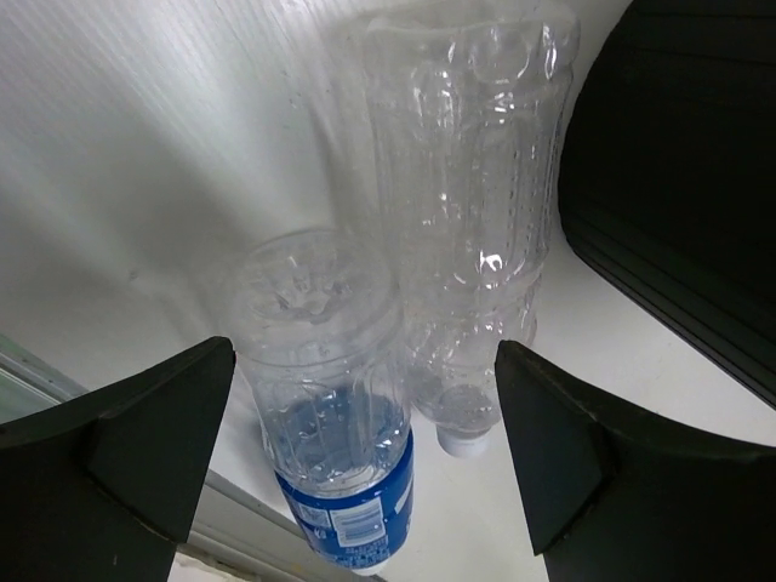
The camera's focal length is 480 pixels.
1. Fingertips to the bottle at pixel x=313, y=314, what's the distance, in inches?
Approx. 2.4in
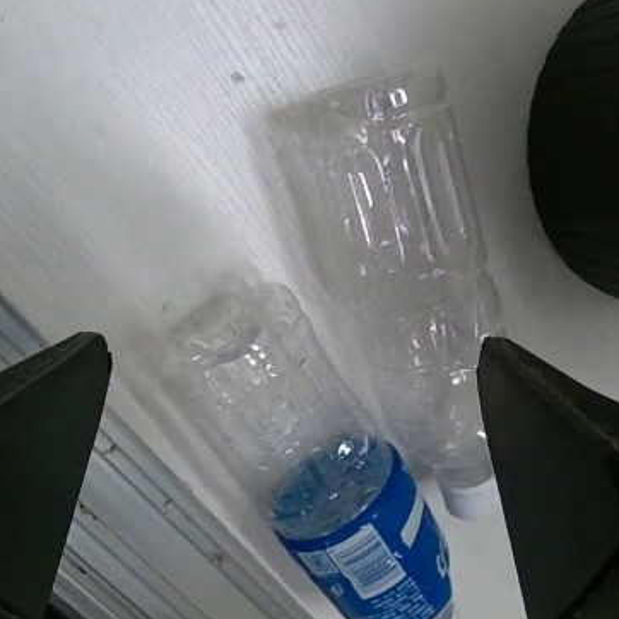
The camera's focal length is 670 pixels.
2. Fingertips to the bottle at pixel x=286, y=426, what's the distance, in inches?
Approx. 7.1in
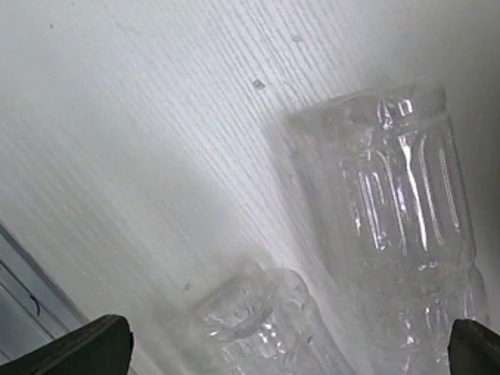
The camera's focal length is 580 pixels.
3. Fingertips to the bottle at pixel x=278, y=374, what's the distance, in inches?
Approx. 6.5in
